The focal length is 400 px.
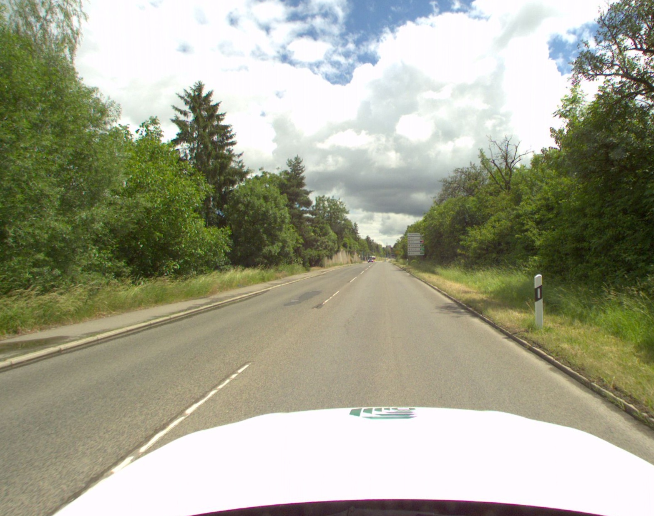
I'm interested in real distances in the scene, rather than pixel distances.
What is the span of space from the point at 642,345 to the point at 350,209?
70.8m

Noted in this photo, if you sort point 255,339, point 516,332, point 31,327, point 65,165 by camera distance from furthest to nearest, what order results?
1. point 65,165
2. point 31,327
3. point 255,339
4. point 516,332

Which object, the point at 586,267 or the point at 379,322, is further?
the point at 586,267

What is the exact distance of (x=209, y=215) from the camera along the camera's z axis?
34.6 m

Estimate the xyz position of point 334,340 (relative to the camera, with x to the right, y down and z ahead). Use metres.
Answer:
(0.18, 1.50, 7.46)

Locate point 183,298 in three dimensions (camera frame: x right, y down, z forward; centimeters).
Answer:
(-589, 170, 1803)

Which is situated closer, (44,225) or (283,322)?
(283,322)

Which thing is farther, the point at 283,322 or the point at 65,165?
the point at 65,165

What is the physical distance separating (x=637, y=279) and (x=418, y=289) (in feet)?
30.9

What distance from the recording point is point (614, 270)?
10.1 metres

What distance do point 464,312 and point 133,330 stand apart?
8.35 meters

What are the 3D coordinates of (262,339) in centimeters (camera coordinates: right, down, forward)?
(-116, 153, 796)

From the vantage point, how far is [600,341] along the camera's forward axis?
6.12 meters

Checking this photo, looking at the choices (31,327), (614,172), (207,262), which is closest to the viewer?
(31,327)

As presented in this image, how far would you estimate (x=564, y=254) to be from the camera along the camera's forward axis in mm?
13721

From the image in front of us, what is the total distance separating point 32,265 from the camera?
1144cm

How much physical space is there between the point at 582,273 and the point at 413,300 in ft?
17.7

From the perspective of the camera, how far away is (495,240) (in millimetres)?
24400

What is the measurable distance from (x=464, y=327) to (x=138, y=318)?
368 inches

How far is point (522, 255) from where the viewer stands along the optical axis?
757 inches

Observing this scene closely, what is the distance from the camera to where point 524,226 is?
19.8 m

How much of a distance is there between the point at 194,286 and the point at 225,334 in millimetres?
11238

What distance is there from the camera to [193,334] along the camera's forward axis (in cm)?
919
